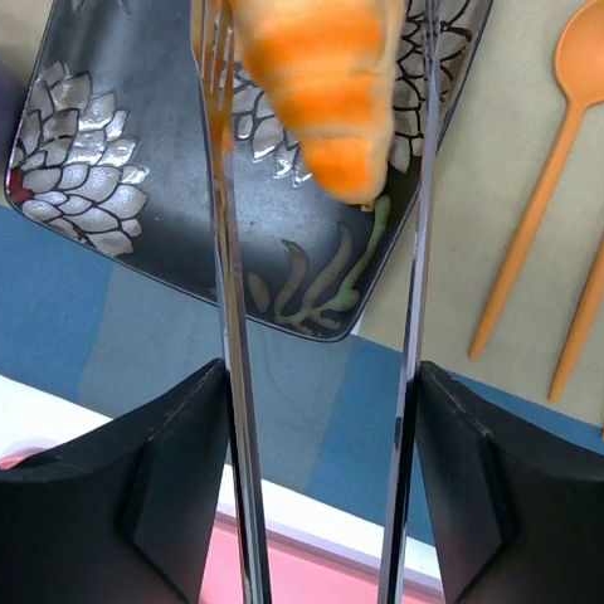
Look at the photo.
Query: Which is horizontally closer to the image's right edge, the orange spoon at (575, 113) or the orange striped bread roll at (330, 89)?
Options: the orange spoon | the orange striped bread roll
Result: the orange spoon
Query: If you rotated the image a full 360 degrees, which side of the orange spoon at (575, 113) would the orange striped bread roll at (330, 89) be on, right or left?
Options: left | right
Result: left
